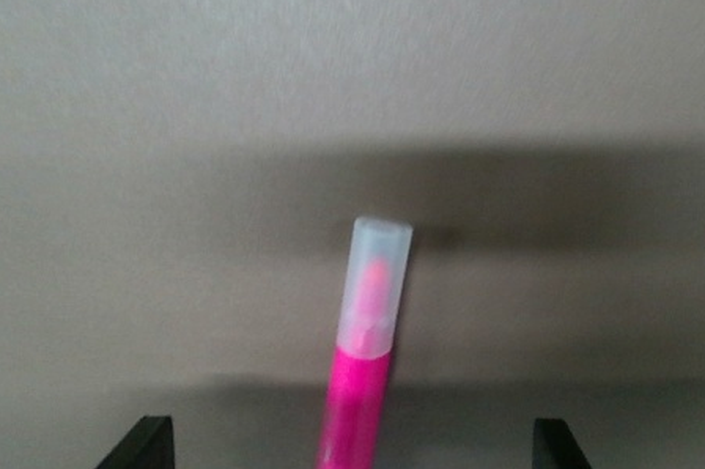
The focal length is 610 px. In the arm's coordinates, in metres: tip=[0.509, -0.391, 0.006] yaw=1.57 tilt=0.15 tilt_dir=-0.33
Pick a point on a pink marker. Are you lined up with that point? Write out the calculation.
Pink marker: pixel (353, 446)
Going straight down, the gripper lands at: (356, 427)
Offset right in the picture ≈ -0.001 m
Offset up in the picture ≈ -0.006 m
Picture right, in the arm's axes = (cos(yaw), sin(yaw)) = (cos(1.57), sin(1.57)) = (0.001, 1.000)
Picture up, in the arm's axes = (-sin(yaw), cos(yaw)) = (-1.000, 0.001)
Move = offset right · picture right + offset up · picture up = -0.001 · (0.001, 1.000) + (-0.006) · (-1.000, 0.001) = (0.006, -0.001) m
New position = tip + move = (0.509, -0.391) + (0.006, -0.001) = (0.515, -0.392) m
Length of the move = √(0.006² + (-0.001)²) = 0.006 m
Lined up (within 0.02 m)? 0.006 < 0.02, so yes
